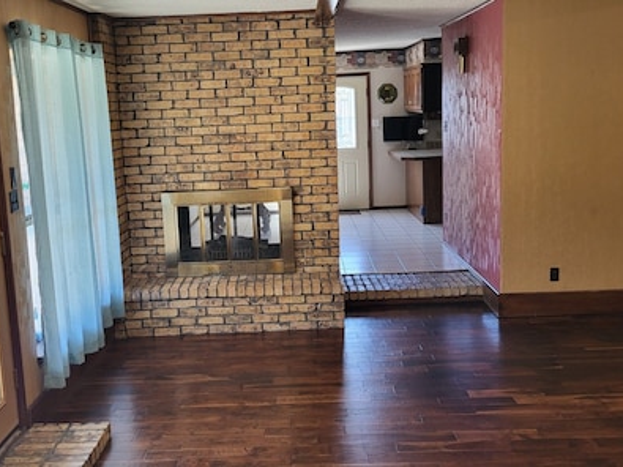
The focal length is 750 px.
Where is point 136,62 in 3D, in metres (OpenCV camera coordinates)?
(-1.27, -1.24, 5.36)

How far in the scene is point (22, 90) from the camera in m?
3.50

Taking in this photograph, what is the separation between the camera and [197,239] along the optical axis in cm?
568

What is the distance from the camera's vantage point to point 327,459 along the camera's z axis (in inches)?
137

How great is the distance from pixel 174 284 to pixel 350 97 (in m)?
5.34

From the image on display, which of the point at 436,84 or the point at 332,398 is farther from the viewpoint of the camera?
the point at 436,84

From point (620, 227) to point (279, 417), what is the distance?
3.06 meters

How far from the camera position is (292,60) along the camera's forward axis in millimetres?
5437

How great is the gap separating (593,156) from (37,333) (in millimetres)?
3944

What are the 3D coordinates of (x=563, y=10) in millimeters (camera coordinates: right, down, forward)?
(1719, -1526, 5252)

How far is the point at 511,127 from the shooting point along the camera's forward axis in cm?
539

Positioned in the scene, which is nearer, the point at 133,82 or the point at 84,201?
the point at 84,201

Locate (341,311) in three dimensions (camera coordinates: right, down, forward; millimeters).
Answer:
(214, 566, 5455)

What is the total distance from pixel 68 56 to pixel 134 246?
1928mm

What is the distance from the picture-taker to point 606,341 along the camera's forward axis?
5048 millimetres

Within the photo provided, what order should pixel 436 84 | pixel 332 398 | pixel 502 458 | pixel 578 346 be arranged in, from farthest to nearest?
1. pixel 436 84
2. pixel 578 346
3. pixel 332 398
4. pixel 502 458

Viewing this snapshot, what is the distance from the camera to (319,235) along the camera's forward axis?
5729 millimetres

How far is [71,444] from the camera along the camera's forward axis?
3.45 m

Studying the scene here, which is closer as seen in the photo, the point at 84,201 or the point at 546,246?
the point at 84,201

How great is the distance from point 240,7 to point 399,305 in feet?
8.46

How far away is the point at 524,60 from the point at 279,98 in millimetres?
1727

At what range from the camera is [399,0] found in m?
5.41

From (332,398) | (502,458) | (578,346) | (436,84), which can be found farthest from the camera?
(436,84)
